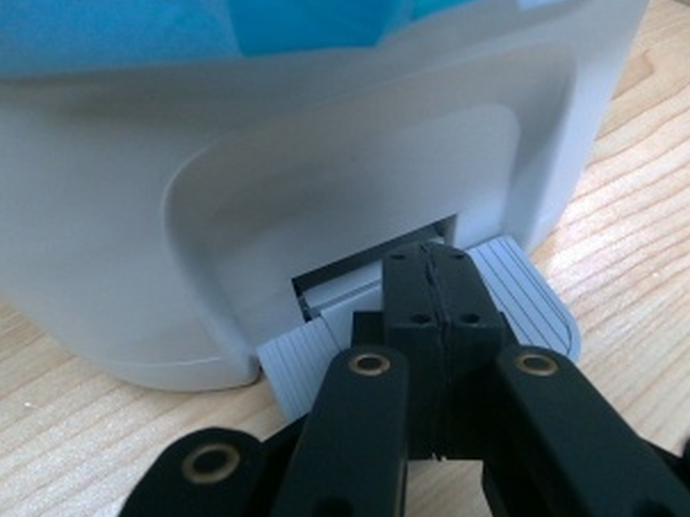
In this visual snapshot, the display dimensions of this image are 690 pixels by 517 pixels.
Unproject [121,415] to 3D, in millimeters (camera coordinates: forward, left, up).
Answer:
(124, 55, -39)

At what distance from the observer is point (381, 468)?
0.052 meters

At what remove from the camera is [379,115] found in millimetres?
76

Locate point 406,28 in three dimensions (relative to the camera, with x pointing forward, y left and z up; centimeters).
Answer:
(6.3, -0.8, 3.0)

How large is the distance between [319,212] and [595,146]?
0.125 meters

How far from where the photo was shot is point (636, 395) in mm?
113

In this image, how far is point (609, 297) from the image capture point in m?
0.131

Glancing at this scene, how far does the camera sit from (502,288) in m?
0.101

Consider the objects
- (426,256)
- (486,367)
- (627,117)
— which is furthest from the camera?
(627,117)

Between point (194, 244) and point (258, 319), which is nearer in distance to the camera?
point (194, 244)

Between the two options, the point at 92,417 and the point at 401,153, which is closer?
the point at 401,153

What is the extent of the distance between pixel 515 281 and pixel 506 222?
0.022 m

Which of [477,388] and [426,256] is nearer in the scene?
[477,388]

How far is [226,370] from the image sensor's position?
111 millimetres

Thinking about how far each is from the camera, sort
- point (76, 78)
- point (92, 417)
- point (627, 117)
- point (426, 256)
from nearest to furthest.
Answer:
1. point (76, 78)
2. point (426, 256)
3. point (92, 417)
4. point (627, 117)

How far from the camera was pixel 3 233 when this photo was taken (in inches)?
2.82

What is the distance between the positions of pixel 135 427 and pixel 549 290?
101mm

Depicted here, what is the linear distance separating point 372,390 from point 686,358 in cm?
9.7

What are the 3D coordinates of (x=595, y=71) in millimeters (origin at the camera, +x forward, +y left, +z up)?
(91, -48, 36)

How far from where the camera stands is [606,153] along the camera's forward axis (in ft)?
0.545

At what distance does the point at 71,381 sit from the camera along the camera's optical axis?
13.2cm

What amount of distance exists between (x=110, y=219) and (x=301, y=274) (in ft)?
0.143

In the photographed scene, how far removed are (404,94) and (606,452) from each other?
55 mm
